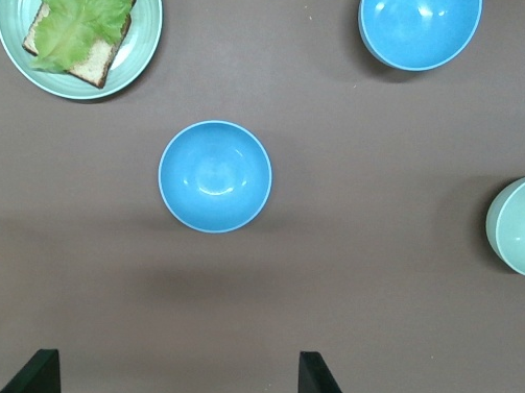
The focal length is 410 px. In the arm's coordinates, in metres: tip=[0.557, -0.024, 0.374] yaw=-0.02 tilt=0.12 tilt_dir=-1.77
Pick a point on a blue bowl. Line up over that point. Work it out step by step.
Blue bowl: at (214, 177)
Where the gripper would land: (204, 197)
Offset right in the picture ~ 0.013 m
Offset up in the picture ~ 0.025 m
Picture right, in the arm's axes = (cos(yaw), sin(yaw)) = (cos(-0.02), sin(-0.02)) = (1.000, -0.020)
Picture up, in the arm's axes = (-sin(yaw), cos(yaw)) = (0.020, 1.000)
Move = offset right * picture right + offset up * picture up = 0.013 * (1.000, -0.020) + 0.025 * (0.020, 1.000) = (0.013, 0.025) m
New position = tip + move = (0.557, -0.024) + (0.013, 0.025) = (0.570, 0.001) m
Length of the move = sqrt(0.013**2 + 0.025**2) = 0.028 m
Already lined up (within 0.02 m)? 0.028 >= 0.02, so no
